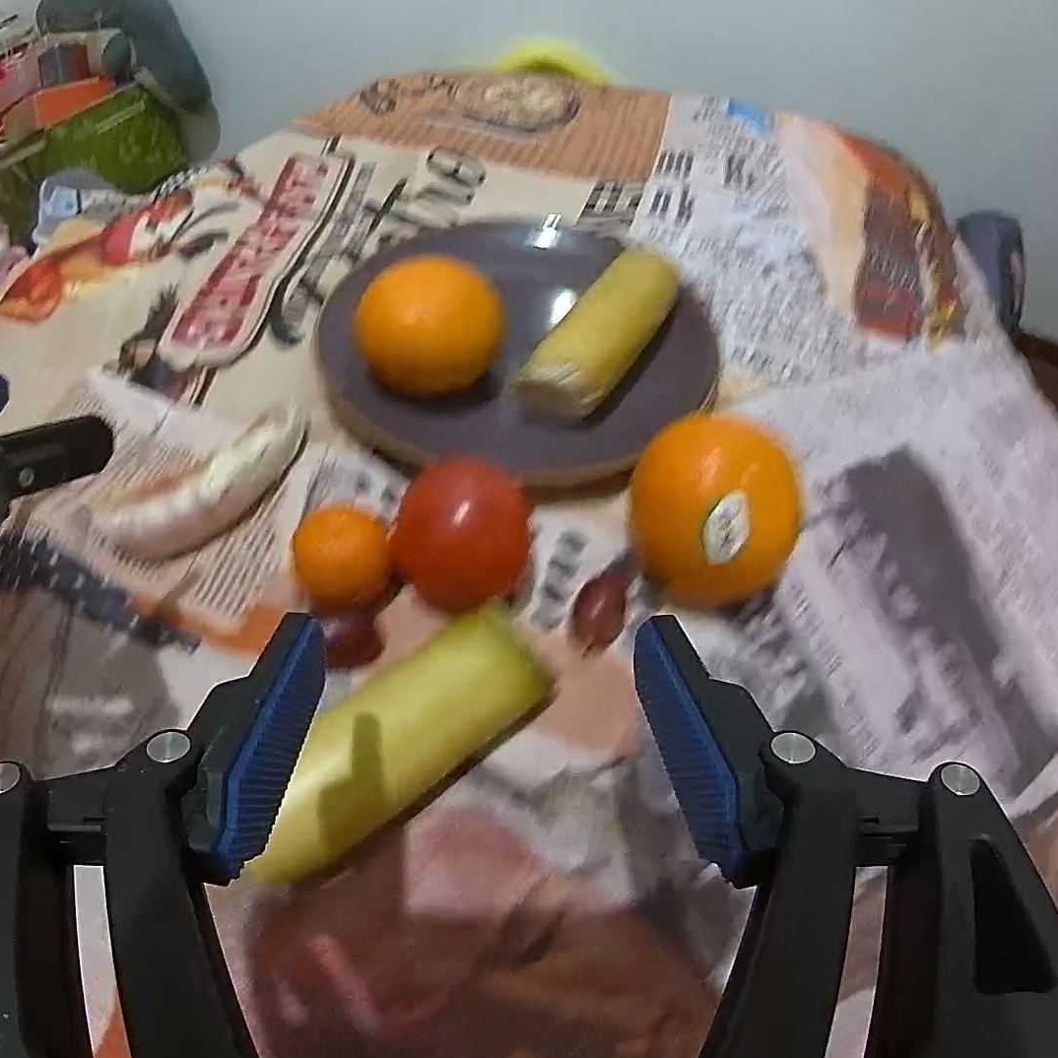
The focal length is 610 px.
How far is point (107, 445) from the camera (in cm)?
16.6
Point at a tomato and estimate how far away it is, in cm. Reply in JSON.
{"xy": [459, 533], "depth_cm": 18.9}
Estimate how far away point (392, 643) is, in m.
0.20
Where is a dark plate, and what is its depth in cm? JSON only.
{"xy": [571, 259], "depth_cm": 32.0}
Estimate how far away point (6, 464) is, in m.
0.13
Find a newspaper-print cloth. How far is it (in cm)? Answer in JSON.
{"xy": [937, 459], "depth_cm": 23.9}
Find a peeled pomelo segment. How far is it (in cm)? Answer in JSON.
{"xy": [210, 484], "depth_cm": 22.1}
